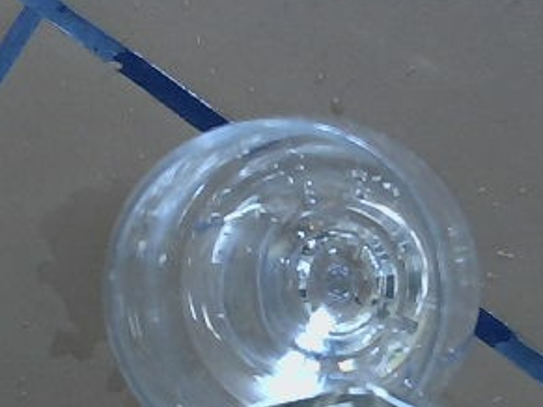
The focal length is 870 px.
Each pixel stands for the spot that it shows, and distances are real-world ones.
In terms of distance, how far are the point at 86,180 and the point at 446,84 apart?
154mm

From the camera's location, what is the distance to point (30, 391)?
37.1cm

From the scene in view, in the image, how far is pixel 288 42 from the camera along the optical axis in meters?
0.359

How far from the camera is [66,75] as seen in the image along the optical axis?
14.84 inches

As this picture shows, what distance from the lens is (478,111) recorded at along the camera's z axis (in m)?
0.343

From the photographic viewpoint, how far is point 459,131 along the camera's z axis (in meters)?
0.343

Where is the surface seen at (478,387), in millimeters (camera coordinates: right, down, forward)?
(81, 72, 334)

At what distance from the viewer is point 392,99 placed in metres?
0.349

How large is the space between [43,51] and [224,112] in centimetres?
8.5

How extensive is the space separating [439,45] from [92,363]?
0.193 metres

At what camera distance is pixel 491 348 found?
0.335m

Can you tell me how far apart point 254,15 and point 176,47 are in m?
0.035

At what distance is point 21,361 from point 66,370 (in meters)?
0.021

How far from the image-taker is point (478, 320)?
0.336 m

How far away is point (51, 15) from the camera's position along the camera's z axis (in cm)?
38.0

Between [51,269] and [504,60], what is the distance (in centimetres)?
20.5

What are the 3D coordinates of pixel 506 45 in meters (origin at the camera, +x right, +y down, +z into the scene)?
(0.091, -0.060, 0.342)

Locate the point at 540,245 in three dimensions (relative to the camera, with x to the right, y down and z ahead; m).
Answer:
(0.103, 0.016, 0.334)
